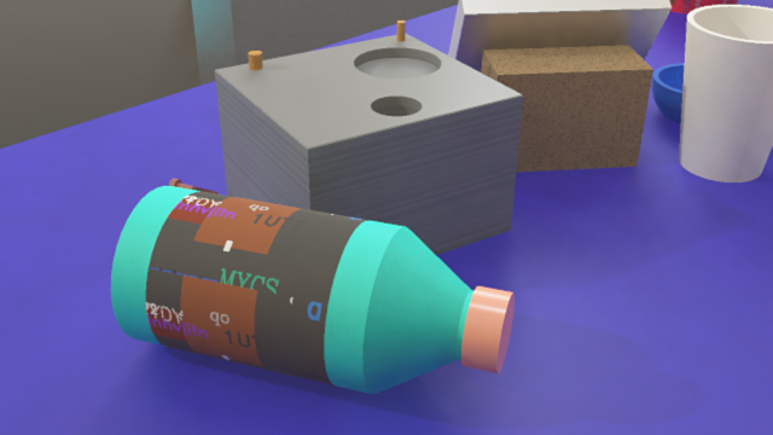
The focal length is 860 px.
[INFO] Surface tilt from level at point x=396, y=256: 35°
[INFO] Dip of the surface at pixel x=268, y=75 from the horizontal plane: 0°
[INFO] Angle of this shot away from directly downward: 59°
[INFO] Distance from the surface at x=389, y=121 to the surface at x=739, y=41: 194mm
